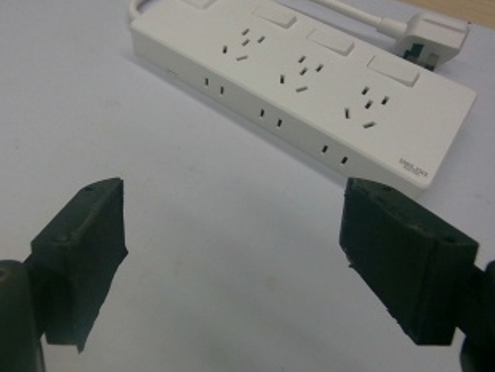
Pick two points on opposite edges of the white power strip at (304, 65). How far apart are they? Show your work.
True size ~ 24.4 cm
Edges: (129, 8), (464, 117)
Size in pixels = sqrt((464 - 129)**2 + (117 - 8)**2) = 352 px
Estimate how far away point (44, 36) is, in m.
0.27
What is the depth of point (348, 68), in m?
0.22
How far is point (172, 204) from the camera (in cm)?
19.7
